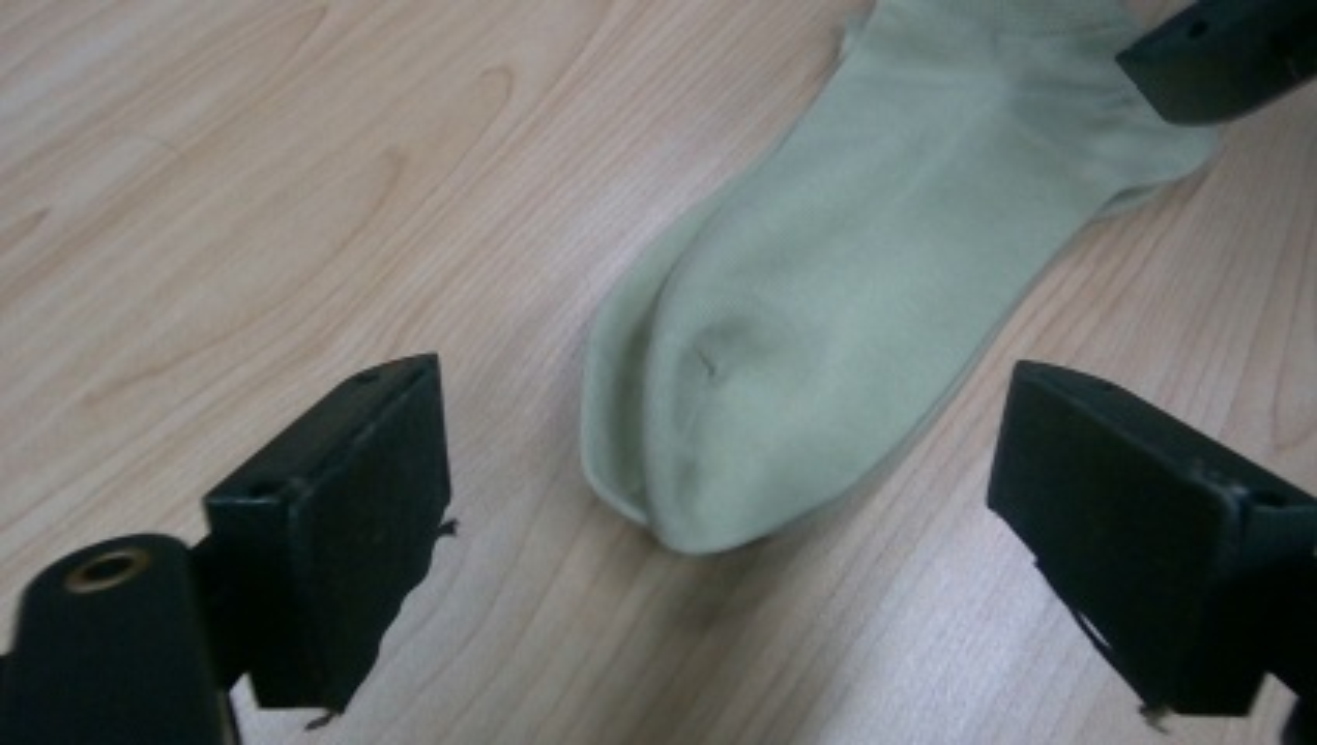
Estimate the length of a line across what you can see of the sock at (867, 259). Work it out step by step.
Actual span ≈ 7.6 cm
Opposite edges: (770, 155), (967, 365)
Apparent span = √((967 − 770)² + (365 − 155)²) = 288 px
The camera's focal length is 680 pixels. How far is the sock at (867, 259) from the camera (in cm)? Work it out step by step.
Depth = focal length × actual span / apparent span = 680 × 7.6 / 288 = 17.9 cm
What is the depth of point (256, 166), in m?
0.19
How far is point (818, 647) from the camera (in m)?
0.14
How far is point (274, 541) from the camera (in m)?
0.06
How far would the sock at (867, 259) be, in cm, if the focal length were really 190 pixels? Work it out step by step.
Depth = focal length × actual span / apparent span = 190 × 7.6 / 288 = 5.0 cm
